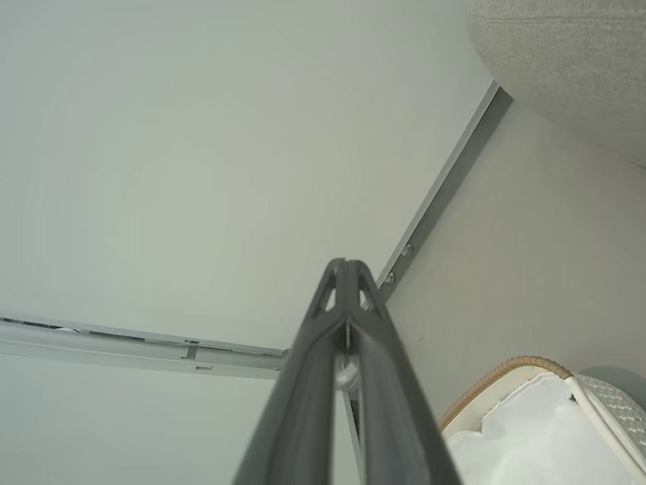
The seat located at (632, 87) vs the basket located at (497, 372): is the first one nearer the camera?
yes
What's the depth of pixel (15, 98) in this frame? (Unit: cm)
51.9
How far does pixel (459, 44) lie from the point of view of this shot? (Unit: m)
0.567
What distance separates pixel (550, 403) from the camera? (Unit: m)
0.383
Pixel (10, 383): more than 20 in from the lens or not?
yes
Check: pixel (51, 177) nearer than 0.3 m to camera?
no
